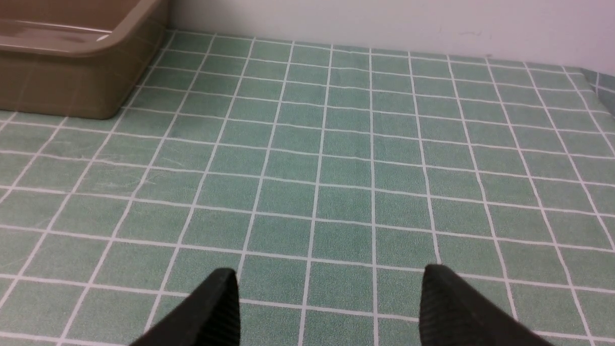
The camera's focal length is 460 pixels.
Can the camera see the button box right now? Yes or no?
No.
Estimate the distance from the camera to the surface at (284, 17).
Roughly 55.3 centimetres.
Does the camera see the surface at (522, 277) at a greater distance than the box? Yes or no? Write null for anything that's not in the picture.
No.
